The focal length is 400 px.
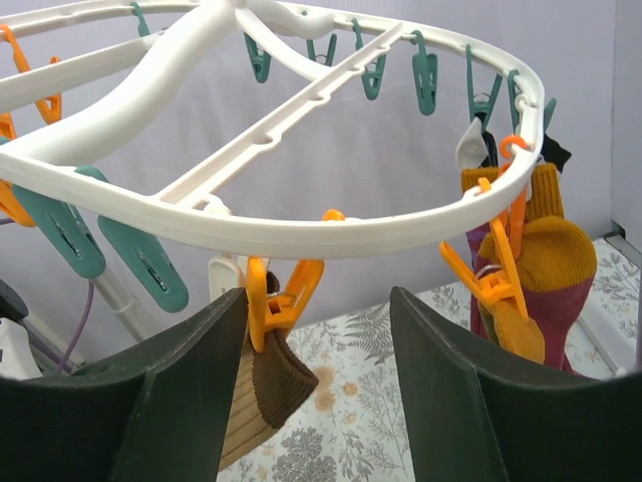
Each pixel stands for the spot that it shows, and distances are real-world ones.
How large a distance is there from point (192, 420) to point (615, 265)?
0.652 metres

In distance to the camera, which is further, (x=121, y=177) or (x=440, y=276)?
(x=440, y=276)

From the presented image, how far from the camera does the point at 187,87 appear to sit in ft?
1.724

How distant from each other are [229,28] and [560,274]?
247mm

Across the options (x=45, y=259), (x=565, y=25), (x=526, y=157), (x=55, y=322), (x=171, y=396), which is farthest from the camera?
(x=55, y=322)

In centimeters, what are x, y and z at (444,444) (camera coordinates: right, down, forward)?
(2.6, 4.3, 8.4)

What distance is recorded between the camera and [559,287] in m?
0.221

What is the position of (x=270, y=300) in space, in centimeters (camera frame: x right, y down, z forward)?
(-2.2, 2.3, 16.6)

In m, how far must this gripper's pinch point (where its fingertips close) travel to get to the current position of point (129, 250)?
0.092

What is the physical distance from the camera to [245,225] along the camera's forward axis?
139 mm

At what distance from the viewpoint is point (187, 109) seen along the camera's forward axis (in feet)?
1.773

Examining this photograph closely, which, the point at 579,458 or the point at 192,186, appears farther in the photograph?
the point at 192,186

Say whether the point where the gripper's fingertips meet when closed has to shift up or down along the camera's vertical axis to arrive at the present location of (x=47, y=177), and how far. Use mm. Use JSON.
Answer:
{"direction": "up", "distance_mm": 48}

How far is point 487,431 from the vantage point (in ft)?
0.205

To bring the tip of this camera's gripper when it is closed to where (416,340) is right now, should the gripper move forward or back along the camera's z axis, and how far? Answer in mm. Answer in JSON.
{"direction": "back", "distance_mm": 42}

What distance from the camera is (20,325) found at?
1.737 feet

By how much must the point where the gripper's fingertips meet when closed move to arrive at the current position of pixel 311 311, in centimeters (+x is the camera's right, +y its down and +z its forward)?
(-1.7, 10.2, 57.1)

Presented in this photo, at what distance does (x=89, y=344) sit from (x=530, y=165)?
852 mm

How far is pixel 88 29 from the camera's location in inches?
18.16

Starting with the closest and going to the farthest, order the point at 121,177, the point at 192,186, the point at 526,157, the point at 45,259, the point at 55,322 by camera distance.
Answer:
the point at 192,186 < the point at 526,157 < the point at 121,177 < the point at 45,259 < the point at 55,322

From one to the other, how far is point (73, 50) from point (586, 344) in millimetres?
722

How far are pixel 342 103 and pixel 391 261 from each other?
270 millimetres

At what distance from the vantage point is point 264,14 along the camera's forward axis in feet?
0.885

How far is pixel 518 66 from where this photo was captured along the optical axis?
28.0cm

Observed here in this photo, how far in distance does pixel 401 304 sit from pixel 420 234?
0.126ft

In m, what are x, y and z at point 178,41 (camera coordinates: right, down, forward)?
(-0.080, -0.114, 0.219)

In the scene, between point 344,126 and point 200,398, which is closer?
point 200,398
